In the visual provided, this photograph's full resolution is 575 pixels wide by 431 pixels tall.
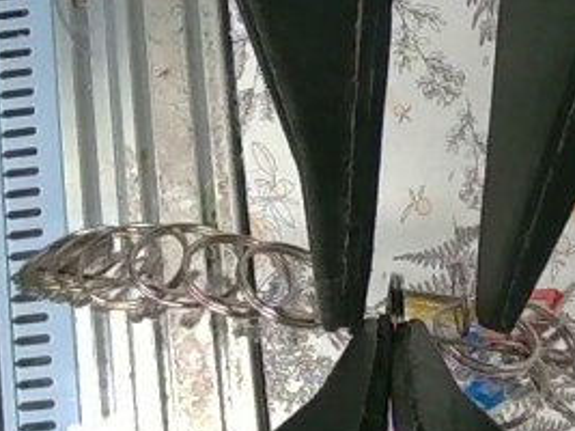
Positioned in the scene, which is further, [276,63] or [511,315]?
[511,315]

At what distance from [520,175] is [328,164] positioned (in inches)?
1.23

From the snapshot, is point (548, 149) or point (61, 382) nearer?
point (548, 149)

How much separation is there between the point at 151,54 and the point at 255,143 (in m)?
0.074

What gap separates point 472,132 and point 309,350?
0.140 meters

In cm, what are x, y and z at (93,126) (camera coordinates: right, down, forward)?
(-10.1, -4.7, 46.2)

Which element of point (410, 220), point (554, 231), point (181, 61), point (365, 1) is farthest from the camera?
point (181, 61)

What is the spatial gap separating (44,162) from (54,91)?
0.126ft

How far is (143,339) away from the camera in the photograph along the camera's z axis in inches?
17.37

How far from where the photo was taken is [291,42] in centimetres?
10.5

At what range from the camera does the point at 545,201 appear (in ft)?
0.405

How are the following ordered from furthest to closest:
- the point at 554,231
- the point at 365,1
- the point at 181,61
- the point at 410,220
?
the point at 181,61, the point at 410,220, the point at 554,231, the point at 365,1

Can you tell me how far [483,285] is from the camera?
14.5cm

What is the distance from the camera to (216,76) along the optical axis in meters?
0.455

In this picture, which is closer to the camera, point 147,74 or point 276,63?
point 276,63

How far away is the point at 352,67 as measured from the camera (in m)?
0.108

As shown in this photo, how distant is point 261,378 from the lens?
0.431m

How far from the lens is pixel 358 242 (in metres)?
0.131

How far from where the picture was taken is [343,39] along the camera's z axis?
10.5cm

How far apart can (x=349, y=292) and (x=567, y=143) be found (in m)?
0.043

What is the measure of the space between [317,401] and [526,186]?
0.047 m

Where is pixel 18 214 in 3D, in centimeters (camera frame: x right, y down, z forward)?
(-13.9, 0.0, 46.1)

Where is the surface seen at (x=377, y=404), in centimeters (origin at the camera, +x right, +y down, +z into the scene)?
(1.1, 2.3, 10.3)
